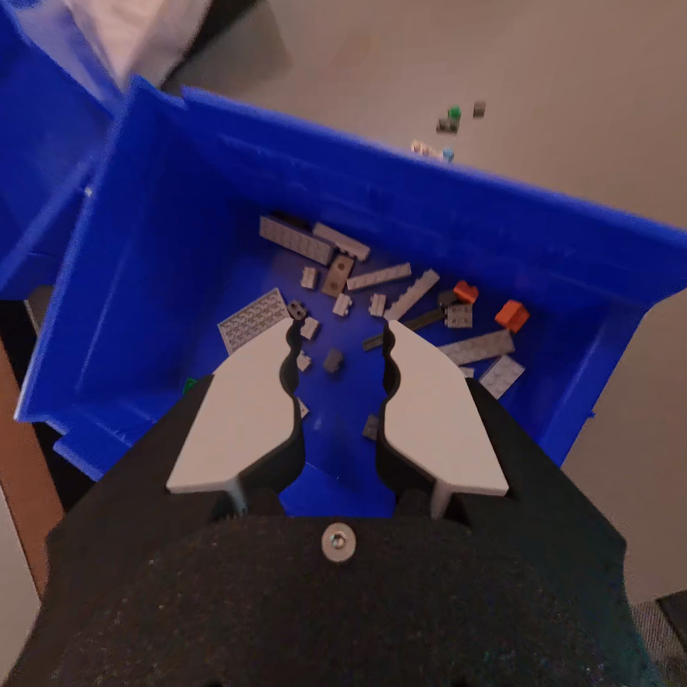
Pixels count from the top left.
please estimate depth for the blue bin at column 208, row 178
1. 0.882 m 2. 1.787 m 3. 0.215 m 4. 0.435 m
3. 0.215 m

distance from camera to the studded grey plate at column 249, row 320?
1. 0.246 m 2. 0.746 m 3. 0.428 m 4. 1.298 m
1. 0.246 m

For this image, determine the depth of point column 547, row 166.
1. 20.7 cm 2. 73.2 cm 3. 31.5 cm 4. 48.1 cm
1. 20.7 cm

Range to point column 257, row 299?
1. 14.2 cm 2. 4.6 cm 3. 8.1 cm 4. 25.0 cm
4. 25.0 cm

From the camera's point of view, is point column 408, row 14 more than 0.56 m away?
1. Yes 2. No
2. No

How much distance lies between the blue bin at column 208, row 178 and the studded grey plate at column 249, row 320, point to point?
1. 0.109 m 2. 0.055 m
1. 0.109 m

